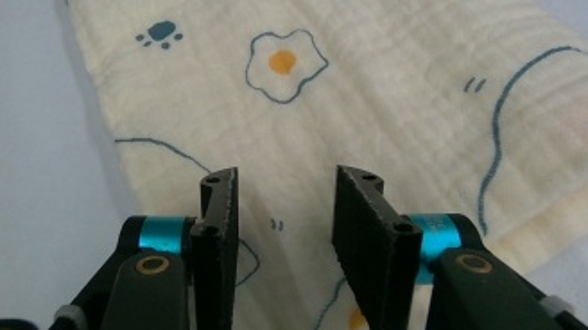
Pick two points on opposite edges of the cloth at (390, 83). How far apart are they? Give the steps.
Actual size ≈ 15.5 cm
Edges: (139, 203), (544, 10)
Size in the image = √((544 - 139)² + (203 - 10)²) = 449 px
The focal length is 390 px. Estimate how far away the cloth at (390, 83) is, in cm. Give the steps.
Depth = focal length · actual size / size in the image = 390 · 15.5 / 449 = 13.5 cm
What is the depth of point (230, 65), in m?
0.144
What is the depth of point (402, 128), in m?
0.124
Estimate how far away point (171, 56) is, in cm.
15.0
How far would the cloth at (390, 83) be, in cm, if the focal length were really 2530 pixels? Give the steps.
Depth = focal length · actual size / size in the image = 2530 · 15.5 / 449 = 87.3 cm
